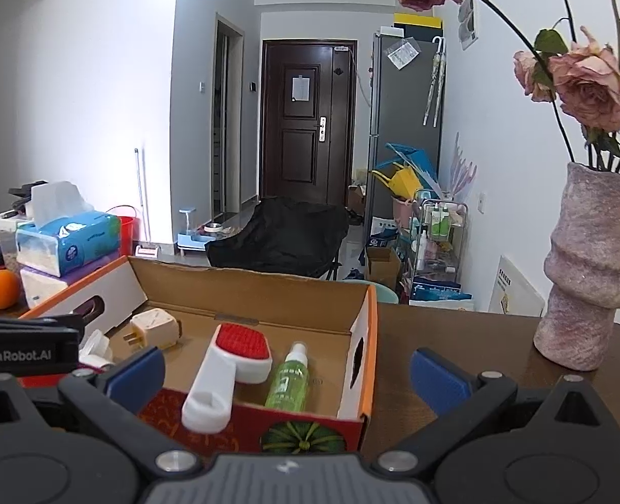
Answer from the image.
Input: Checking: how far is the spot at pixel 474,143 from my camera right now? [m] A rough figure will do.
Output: 1.8 meters
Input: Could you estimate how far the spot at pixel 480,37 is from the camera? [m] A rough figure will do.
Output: 1.6 meters
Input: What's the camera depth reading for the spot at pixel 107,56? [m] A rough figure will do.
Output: 2.4 meters
